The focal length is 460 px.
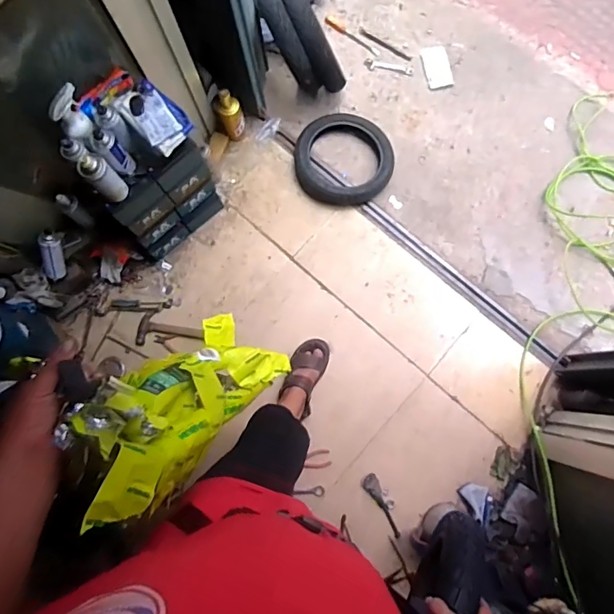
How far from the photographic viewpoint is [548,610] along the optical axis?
109.5 cm

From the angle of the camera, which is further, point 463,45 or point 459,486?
point 463,45

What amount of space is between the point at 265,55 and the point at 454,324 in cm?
117.6

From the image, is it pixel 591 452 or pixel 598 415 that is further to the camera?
pixel 598 415

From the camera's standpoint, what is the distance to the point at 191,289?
1571mm

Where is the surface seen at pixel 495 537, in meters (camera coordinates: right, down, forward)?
(0.569, 0.694, 1.394)

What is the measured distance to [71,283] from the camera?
1488 mm

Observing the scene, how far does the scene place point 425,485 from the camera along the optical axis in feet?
4.774

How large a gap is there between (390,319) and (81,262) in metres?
1.023

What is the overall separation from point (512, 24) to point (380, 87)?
64.9cm

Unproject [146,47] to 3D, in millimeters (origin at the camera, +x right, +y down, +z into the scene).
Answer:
(-403, -651, 1163)

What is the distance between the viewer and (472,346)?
1.517m

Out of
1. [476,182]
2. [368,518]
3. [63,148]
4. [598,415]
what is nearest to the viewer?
[63,148]

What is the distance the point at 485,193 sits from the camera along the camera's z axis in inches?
66.06

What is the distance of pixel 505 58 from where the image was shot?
6.027 ft

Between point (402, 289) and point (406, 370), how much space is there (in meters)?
0.272

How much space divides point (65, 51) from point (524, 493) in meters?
1.697

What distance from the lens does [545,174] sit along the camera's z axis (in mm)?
1700

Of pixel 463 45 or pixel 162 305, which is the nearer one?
pixel 162 305

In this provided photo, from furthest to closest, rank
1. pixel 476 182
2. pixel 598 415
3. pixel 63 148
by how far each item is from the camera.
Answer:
pixel 476 182 > pixel 598 415 > pixel 63 148

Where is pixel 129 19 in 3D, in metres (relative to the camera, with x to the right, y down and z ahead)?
(-0.409, -0.662, 1.067)

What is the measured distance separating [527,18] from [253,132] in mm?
1269

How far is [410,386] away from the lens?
1.513 meters
